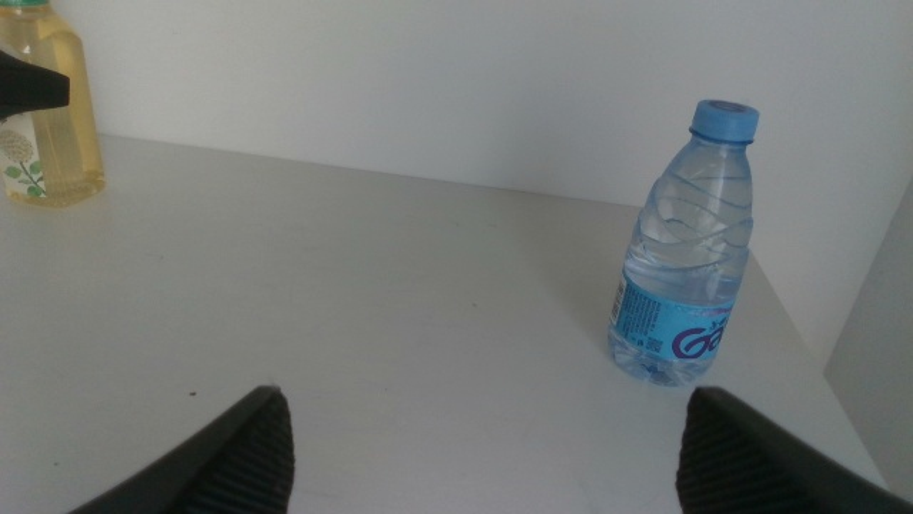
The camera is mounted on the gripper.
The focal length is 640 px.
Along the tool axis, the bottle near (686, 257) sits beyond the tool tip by 22.7 cm.
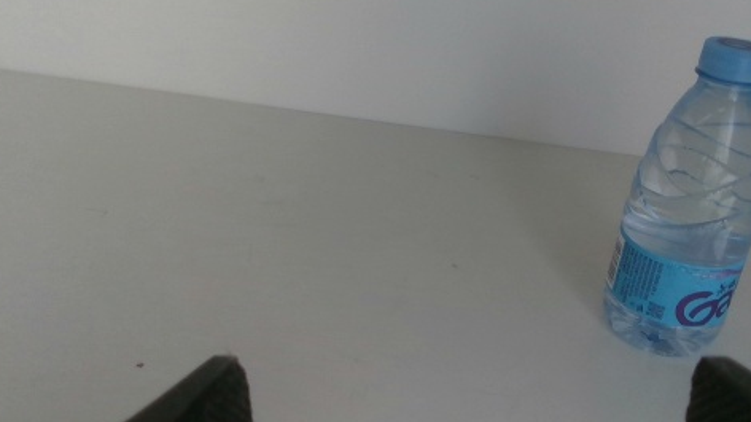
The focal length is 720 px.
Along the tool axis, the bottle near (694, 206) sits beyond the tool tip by 22.6 cm.
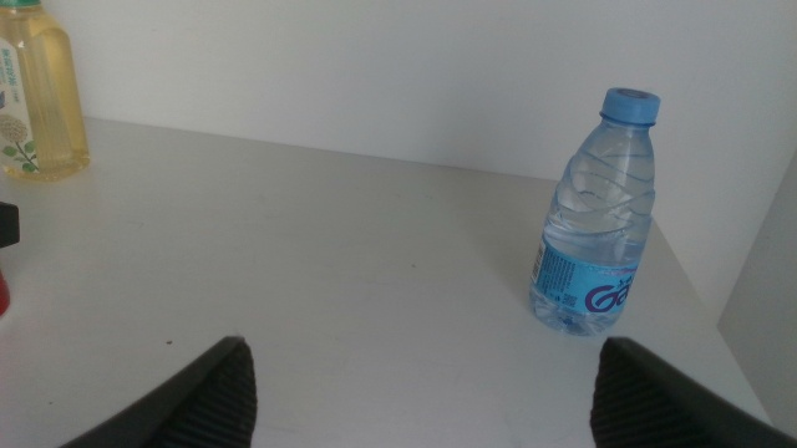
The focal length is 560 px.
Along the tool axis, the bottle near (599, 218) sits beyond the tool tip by 22.8 cm.
